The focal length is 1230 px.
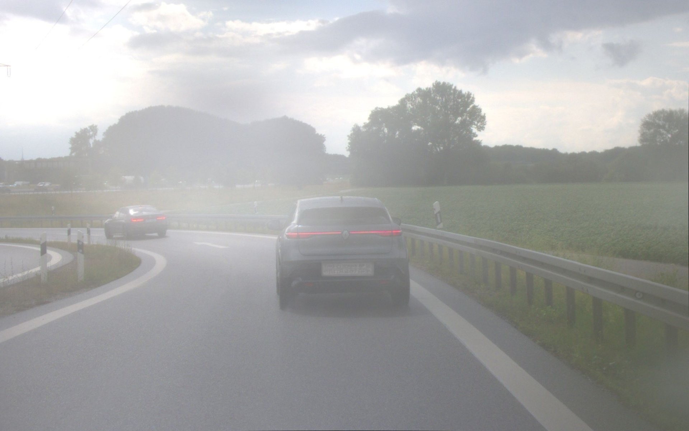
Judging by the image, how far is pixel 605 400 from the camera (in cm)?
934

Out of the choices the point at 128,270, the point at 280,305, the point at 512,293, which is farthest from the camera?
the point at 128,270

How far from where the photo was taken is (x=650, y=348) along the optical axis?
10.8 meters

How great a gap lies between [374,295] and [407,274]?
0.50m

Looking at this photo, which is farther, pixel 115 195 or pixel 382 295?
pixel 115 195

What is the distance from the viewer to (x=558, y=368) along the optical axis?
10.7 meters

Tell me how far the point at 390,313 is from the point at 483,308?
128 cm

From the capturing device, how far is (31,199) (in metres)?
25.0

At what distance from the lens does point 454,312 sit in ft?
51.0

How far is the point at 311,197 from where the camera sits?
15460 mm

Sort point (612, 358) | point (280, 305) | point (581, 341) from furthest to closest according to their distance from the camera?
1. point (280, 305)
2. point (581, 341)
3. point (612, 358)

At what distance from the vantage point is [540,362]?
10.9 metres

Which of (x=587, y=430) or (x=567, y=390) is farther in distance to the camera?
(x=567, y=390)

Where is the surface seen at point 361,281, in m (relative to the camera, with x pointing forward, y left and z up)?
(15.39, -0.24, -0.88)

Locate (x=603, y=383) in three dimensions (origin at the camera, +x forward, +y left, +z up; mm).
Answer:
(10338, -2195, -1437)

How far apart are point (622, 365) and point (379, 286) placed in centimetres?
511

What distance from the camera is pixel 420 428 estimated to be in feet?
26.3

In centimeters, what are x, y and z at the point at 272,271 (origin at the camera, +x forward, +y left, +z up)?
(1533, 87, -75)

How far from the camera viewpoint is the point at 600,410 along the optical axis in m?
8.66

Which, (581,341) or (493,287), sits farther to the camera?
(493,287)

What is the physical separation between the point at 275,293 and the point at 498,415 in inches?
273

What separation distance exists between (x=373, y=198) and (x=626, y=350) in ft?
14.8

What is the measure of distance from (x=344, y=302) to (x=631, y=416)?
722 centimetres
